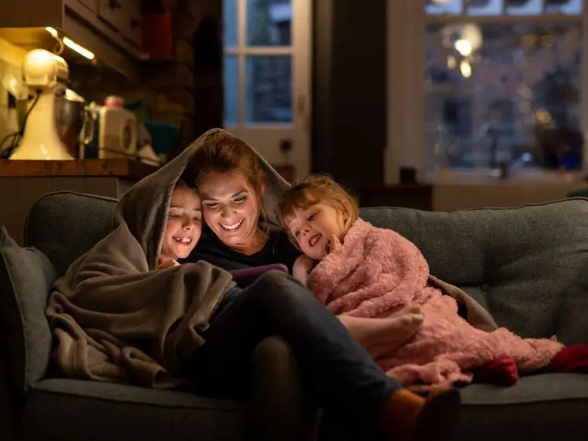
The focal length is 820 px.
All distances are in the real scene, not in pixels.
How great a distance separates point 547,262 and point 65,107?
193 centimetres

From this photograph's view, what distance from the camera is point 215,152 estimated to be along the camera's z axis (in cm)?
208

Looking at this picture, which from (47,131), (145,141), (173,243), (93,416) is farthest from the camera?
(145,141)

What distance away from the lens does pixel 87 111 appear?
3398 mm

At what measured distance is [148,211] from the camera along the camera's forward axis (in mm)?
1996

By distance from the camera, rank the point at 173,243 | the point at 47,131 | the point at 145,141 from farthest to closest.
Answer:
the point at 145,141, the point at 47,131, the point at 173,243

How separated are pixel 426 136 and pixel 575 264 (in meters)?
2.51

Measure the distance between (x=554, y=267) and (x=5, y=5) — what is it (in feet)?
6.80

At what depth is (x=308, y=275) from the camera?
1.97 m

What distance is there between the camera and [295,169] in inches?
177

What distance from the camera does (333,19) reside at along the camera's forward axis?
427cm

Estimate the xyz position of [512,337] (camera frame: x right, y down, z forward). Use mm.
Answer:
(496, 265, 1857)

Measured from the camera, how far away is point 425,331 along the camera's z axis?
177cm

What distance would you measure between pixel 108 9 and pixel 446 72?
1898mm

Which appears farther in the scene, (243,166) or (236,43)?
(236,43)

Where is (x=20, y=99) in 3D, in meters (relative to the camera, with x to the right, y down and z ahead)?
(-1.11, -0.49, 3.32)

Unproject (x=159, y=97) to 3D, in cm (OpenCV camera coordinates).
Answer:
(-75, -68, 452)

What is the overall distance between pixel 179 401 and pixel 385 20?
3.12 m

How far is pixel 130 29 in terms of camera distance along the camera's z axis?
163 inches

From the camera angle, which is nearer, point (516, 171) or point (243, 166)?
point (243, 166)

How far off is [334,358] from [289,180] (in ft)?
9.51

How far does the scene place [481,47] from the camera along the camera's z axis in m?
4.53

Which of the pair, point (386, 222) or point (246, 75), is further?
point (246, 75)
